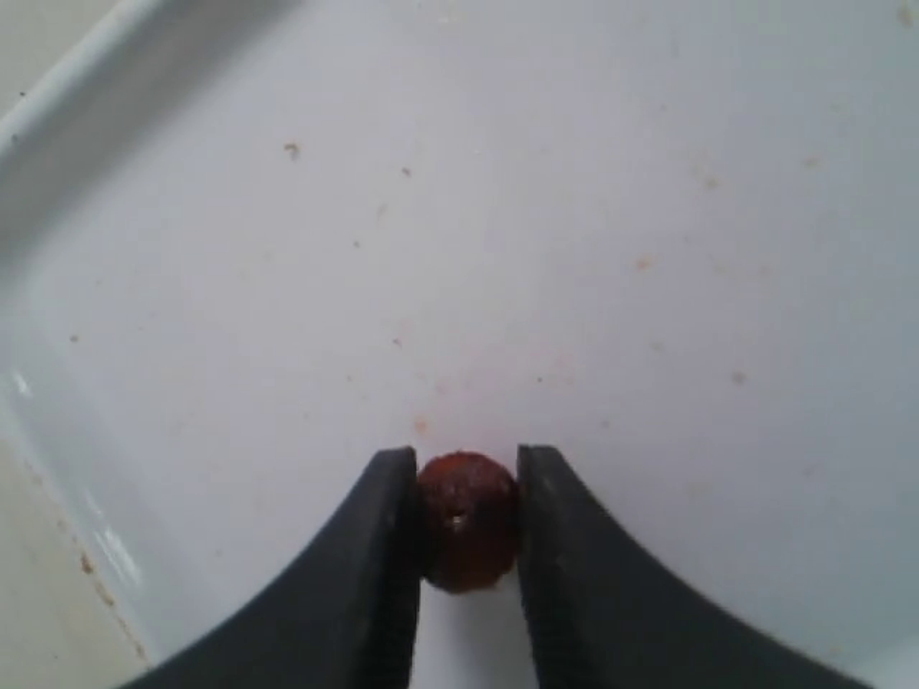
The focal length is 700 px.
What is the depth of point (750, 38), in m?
0.117
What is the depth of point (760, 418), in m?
0.120
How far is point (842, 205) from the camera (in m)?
0.115
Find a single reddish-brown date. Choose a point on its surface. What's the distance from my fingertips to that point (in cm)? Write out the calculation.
Where the fingertips would meet: at (467, 500), depth ≈ 12.0 cm
Single reddish-brown date: at (467, 521), depth ≈ 10.3 cm
Forward = object depth - fingertip depth = 10.3 - 12.0 = -1.7 cm
Right of the fingertips ≈ 0.0 cm
Down from the fingertips ≈ -0.1 cm
Distance = √(forward² + right² + down²) = √((-1.7)² + 0.0² + (-0.1)²) = 1.7 cm
